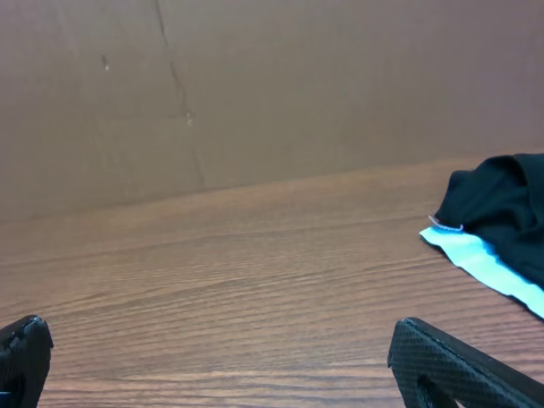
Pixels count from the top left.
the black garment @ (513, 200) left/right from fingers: 285 millimetres to the right
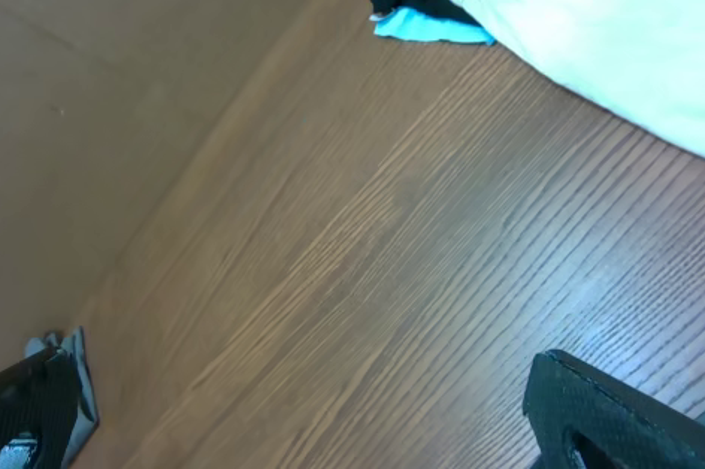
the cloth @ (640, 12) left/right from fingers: 276 millimetres to the right
